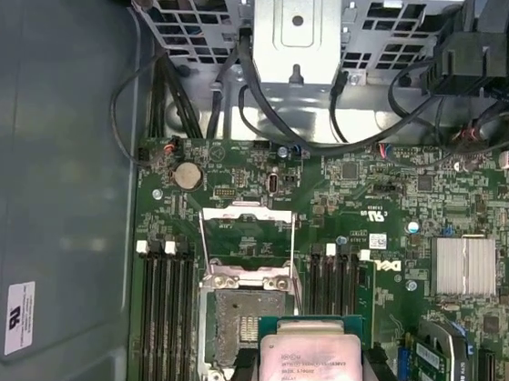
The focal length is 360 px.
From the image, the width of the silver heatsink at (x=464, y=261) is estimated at 4.5 cm.
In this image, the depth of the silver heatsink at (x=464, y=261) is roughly 26.3 cm.
